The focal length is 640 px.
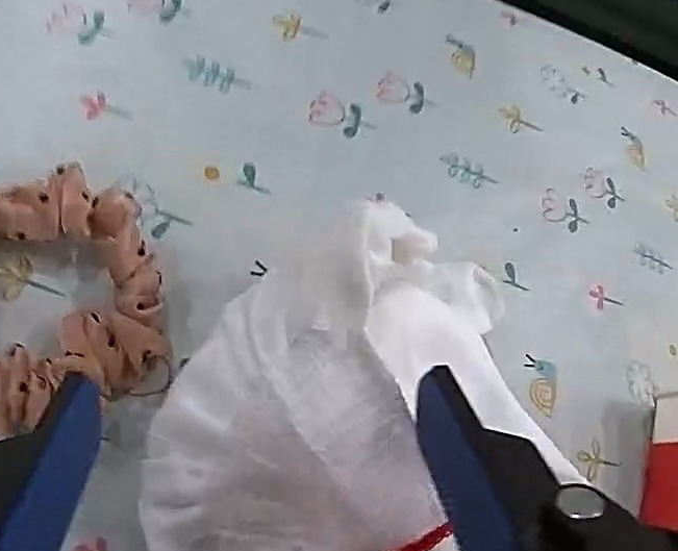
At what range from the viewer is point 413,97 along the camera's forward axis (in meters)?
0.238

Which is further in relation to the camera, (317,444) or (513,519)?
(317,444)

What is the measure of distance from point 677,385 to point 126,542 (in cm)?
21.3

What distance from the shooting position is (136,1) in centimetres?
21.0

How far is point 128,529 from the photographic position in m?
0.151

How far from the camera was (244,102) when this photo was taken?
0.211 meters

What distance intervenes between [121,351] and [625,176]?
0.226 meters

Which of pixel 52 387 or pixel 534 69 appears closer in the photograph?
pixel 52 387

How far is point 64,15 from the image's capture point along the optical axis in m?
0.198

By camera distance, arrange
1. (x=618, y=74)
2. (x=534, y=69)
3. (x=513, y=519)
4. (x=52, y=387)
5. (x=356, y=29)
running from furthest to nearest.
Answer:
1. (x=618, y=74)
2. (x=534, y=69)
3. (x=356, y=29)
4. (x=52, y=387)
5. (x=513, y=519)

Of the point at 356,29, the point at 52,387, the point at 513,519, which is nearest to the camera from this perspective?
the point at 513,519

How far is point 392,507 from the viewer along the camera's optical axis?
11.9 cm

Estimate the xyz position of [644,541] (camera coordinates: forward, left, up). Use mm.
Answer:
(75, -42, -36)

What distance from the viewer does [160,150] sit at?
193mm

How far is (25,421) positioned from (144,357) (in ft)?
0.114

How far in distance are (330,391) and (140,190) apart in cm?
10.0

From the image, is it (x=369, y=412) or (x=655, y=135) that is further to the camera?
(x=655, y=135)

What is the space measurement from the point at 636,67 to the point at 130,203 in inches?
10.92

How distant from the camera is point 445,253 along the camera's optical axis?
217mm

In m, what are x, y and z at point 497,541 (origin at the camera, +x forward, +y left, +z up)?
(0.083, -0.023, -0.037)

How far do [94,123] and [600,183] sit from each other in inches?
8.06

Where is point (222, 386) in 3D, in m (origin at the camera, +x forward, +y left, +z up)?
(0.131, 0.024, -0.023)

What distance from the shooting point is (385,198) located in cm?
21.6
